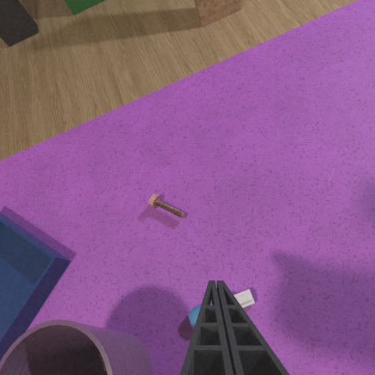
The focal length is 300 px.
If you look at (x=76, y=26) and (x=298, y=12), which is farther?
(x=76, y=26)

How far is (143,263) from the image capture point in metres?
0.288

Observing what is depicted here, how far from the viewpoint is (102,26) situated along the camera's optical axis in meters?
1.615

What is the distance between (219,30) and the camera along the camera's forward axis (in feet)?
4.596

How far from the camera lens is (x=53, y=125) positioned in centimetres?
141.3

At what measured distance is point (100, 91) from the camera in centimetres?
142.7

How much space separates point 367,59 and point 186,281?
0.299 metres

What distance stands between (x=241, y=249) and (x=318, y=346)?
0.095 m

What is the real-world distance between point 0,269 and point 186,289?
207 millimetres

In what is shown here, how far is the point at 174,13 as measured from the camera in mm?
1520

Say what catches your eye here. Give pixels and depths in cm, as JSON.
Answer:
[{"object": "bolt", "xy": [158, 202], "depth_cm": 29.8}]

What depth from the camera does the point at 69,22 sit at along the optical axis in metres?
1.703

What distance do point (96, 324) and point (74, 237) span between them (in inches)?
3.64

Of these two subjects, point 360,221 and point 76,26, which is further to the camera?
point 76,26

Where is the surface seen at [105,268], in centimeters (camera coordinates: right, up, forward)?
(-8.2, -8.1, 29.5)

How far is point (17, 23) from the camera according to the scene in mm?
1651

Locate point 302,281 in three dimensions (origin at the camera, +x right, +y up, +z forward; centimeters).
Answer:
(9.7, -8.0, 24.9)
